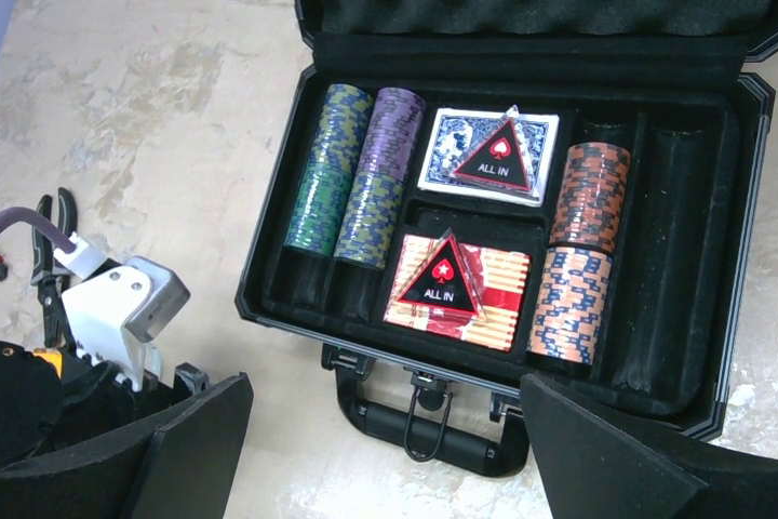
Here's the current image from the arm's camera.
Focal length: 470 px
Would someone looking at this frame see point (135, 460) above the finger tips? no
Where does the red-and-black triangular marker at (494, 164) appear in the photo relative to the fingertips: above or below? above
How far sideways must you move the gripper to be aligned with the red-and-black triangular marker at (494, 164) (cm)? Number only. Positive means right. 7.6
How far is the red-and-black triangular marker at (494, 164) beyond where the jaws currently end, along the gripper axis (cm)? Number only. 20.5
